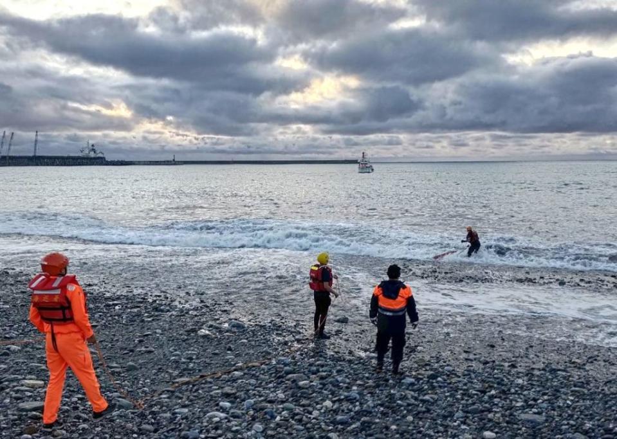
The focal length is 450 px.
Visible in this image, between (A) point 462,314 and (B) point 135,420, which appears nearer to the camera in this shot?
(B) point 135,420

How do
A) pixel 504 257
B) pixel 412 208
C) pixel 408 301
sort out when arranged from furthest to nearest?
pixel 412 208
pixel 504 257
pixel 408 301

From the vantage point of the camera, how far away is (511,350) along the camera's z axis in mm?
10883

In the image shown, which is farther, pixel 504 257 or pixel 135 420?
pixel 504 257

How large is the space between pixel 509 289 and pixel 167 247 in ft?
60.2

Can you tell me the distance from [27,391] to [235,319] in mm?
5755

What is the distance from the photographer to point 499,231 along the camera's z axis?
3369 cm

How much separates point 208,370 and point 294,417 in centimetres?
268

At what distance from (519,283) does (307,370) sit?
12794 millimetres

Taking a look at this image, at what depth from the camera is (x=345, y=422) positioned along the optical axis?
24.0 ft

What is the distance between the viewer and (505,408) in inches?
308

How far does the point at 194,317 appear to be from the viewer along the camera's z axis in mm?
13039

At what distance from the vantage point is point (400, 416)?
7.52 m

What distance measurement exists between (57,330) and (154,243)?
72.5 ft

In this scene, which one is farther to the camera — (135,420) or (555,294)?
(555,294)

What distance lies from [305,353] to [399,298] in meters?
2.89

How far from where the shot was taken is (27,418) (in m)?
7.17

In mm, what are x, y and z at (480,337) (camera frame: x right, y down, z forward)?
(4564, 3116, 11852)

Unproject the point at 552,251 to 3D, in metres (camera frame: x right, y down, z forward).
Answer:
(13.58, 1.79, 24.88)

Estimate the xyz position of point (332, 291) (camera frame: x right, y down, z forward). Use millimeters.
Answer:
(588, 1779, 11055)

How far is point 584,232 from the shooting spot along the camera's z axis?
106 feet

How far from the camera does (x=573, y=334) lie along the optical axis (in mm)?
12211

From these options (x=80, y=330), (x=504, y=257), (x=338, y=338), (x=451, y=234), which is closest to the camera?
(x=80, y=330)
